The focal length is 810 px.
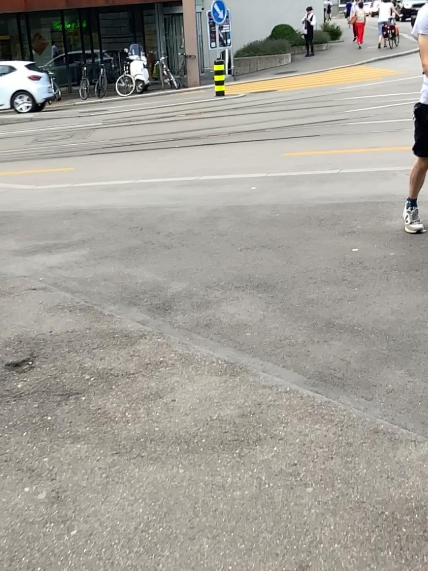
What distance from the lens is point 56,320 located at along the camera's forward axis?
4669 millimetres

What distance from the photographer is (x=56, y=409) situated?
3538 millimetres

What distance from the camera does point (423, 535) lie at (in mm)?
2498

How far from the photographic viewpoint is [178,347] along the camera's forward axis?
4.17m

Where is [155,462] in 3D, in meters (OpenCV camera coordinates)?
(-0.22, 0.67, 3.03)

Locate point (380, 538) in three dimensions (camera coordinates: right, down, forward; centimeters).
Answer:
(51, 78, 249)

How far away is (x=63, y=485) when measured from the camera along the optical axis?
290 cm

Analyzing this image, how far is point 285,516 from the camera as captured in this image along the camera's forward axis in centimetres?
265

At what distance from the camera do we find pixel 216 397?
3564 mm

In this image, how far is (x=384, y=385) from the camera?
3570mm

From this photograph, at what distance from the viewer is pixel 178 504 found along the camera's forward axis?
2745 millimetres

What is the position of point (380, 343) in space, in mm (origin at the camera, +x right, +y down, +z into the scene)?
(824, 289, 4036)
